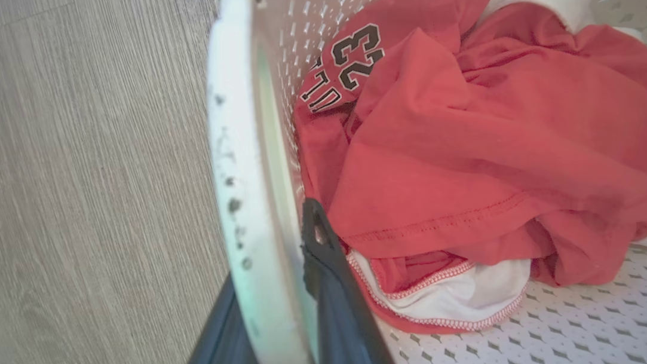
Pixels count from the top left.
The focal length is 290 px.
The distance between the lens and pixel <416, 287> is 16.3 cm.
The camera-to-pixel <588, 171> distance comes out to 14.2 cm.
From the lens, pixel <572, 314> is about 17.0 cm away.
